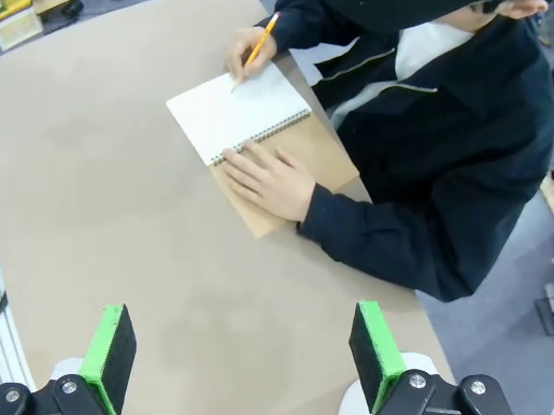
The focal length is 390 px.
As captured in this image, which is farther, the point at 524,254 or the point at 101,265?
the point at 524,254

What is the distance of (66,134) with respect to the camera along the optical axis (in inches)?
22.77

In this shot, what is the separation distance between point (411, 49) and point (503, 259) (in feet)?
4.883

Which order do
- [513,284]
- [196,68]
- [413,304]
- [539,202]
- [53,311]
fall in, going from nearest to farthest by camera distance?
1. [53,311]
2. [413,304]
3. [196,68]
4. [513,284]
5. [539,202]

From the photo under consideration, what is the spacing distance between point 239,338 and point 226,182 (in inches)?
9.16

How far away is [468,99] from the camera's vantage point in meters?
0.462

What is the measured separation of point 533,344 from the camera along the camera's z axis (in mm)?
1517

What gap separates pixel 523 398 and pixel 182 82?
1898mm

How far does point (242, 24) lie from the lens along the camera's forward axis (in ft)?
2.315

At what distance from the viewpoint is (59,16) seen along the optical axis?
5.350 feet

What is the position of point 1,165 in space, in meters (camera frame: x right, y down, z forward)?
(-0.464, -0.076, 0.543)

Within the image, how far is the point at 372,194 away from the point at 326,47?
1355 millimetres

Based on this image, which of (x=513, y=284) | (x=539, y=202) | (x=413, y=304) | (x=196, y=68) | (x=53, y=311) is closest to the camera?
(x=53, y=311)

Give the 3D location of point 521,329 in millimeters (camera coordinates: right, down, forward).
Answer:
(1155, 567, 1533)

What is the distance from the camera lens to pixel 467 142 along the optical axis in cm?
47.7

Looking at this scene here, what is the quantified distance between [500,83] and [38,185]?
0.688 metres

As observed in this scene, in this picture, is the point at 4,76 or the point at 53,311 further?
the point at 4,76

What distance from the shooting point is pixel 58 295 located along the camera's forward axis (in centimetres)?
49.9

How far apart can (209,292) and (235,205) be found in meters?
0.135

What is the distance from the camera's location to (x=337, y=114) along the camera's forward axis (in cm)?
71.0

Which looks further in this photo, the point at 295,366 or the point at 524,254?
the point at 524,254

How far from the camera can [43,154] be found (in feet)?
1.841

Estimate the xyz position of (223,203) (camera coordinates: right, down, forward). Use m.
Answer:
(-0.080, -0.006, 0.582)
